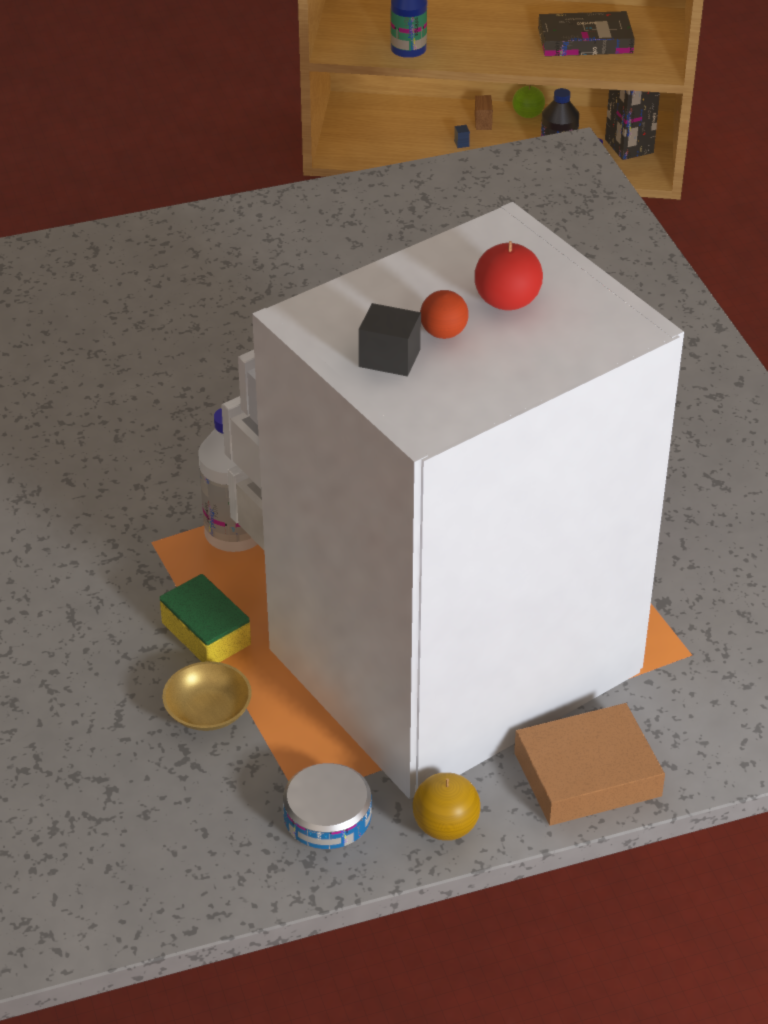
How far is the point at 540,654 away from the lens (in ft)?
6.827

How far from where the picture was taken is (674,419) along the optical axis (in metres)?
2.512

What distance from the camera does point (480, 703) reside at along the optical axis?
6.779 ft

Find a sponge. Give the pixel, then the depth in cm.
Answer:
(205, 620), 221.7 cm

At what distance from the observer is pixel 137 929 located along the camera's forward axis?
1.984 meters

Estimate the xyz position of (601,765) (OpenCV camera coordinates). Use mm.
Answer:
(212, 247, 2082)

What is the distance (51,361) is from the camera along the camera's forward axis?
2.589m

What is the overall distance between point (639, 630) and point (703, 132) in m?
2.114

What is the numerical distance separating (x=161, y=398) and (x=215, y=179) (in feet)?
4.925

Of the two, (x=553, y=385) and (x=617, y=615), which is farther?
(x=617, y=615)

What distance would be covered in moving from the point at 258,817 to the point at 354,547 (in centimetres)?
30.5

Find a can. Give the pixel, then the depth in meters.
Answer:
(327, 806), 2.045 meters

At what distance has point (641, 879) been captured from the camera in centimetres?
279.5

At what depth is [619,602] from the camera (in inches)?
83.24

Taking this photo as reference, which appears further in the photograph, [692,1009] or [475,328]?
[692,1009]

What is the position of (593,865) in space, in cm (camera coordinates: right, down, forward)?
(27.5, 46.4, 281.2)

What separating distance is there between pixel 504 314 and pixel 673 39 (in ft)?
6.831

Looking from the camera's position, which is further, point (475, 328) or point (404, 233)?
point (404, 233)

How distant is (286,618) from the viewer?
85.40 inches
